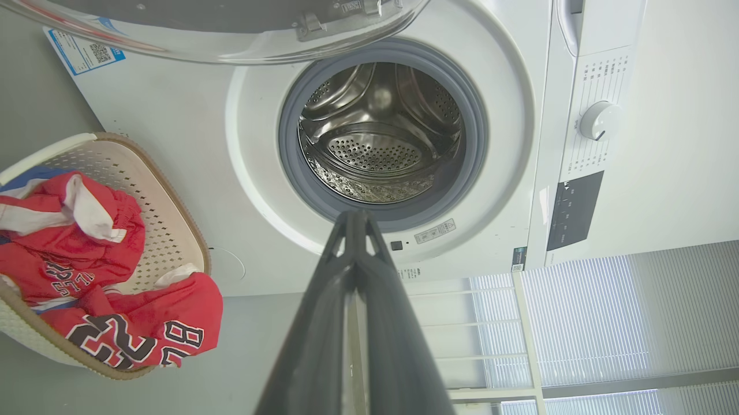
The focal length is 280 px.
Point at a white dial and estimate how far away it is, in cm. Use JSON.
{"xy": [597, 119], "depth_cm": 40.3}
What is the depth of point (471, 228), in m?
0.54
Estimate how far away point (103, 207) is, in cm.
36.2
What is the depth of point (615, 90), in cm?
39.8
